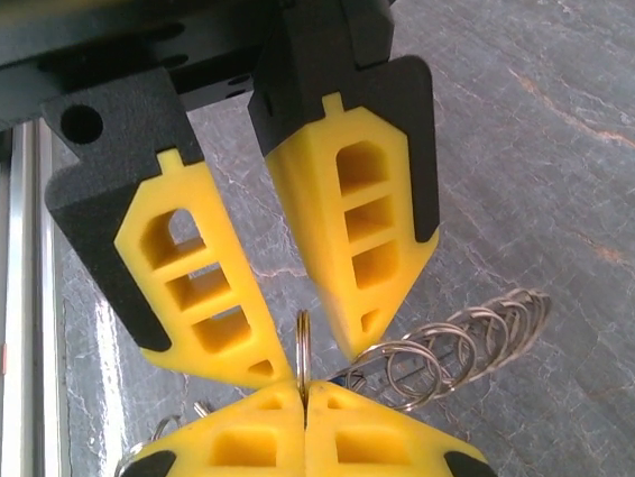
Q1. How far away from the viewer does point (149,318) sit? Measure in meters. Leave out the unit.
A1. 0.085

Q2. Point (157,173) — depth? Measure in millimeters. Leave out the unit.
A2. 75

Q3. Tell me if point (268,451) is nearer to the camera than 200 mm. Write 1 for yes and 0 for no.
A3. 1

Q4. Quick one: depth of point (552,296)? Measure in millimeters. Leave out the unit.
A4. 286

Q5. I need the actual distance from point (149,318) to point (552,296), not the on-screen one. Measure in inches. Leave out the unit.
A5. 10.8

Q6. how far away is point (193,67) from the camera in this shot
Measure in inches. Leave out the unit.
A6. 3.6

